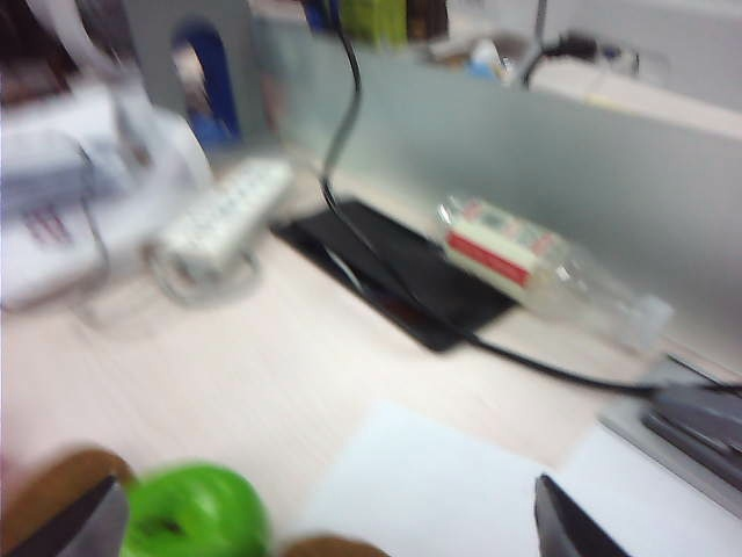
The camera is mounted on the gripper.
- Would a small rightward shift of the gripper, as seen by the wrist camera, take it away from or toward the stapler at column 699, row 420?
- Toward.
- Two claims: the white power strip at column 199, row 248 is to the left of the stapler at column 699, row 420, or the white power strip at column 199, row 248 is to the right of the stapler at column 699, row 420, from the camera's view. Which direction appears in the false claim: left or right?
- Right.
- Seen from the wrist camera, if the arm fetches the plastic bottle at column 547, row 273 and brings it back to the gripper's starting point, is the trip back a move to the left?
- Yes.
- From the camera's viewpoint, should the white power strip at column 199, row 248 be moved right or left to close the sideways gap to the plastic bottle at column 547, row 273?
- Right.
- Scanning the photo bottom row first and moving up, which gets encountered later, the plastic bottle at column 547, row 273 or the stapler at column 699, row 420?
- The plastic bottle.
- If you slide a card upward over the picture from the bottom, which of the white power strip at column 199, row 248 or the stapler at column 699, row 420 disappears sooner?
- The stapler.
